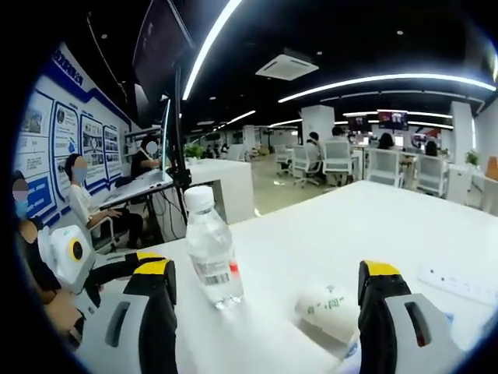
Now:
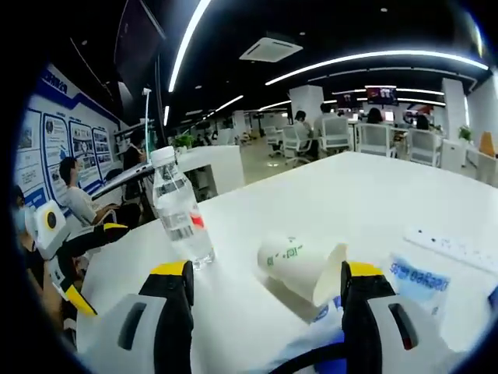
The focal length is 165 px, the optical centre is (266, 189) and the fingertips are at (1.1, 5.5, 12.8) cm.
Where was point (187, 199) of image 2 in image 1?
[228, 249]
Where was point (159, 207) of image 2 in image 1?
[194, 254]
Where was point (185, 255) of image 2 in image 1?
[217, 297]
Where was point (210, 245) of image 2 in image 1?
[241, 288]
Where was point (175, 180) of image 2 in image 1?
[215, 229]
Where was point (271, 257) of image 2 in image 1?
[312, 306]
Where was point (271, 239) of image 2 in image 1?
[311, 289]
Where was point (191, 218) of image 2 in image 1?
[230, 266]
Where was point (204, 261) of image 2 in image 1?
[232, 301]
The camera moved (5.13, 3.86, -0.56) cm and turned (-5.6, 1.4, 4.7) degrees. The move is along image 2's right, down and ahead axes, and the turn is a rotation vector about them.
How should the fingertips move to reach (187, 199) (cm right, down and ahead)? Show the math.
In image 1: (228, 249)
Lens distortion: too large to triangulate
Depth ≈ 17.6 cm
Right of the camera ≈ -9.2 cm
Down from the camera ≈ 1.2 cm
Offset = (right, down, depth) − fingertips = (-9.2, 1.2, 17.6) − (1.1, 5.5, 12.8) = (-10.3, -4.3, 4.8) cm
Between the fingers? no
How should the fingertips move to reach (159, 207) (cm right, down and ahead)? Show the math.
In image 1: (194, 254)
Lens distortion: too large to triangulate
Depth ≈ 16.3 cm
Right of the camera ≈ -12.6 cm
Down from the camera ≈ 2.1 cm
Offset = (right, down, depth) − fingertips = (-12.6, 2.1, 16.3) − (1.1, 5.5, 12.8) = (-13.7, -3.4, 3.5) cm
Between the fingers? no
